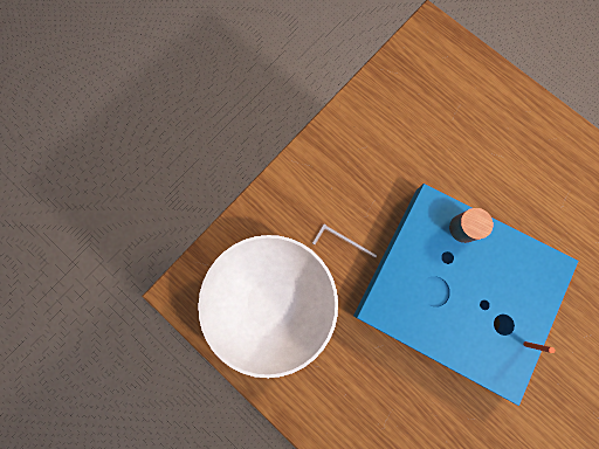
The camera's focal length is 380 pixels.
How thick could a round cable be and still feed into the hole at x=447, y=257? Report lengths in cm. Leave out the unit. 1.3
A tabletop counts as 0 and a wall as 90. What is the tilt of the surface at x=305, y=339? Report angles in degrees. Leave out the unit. 54
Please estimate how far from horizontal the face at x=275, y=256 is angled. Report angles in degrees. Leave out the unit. 51
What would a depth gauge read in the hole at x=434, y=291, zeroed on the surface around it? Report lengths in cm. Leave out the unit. 0.3
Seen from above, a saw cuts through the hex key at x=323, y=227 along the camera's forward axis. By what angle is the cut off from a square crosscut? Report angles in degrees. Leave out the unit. 31
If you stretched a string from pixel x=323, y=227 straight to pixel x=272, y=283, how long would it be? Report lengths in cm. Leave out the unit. 8.7
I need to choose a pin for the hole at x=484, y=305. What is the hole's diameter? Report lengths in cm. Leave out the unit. 1.1
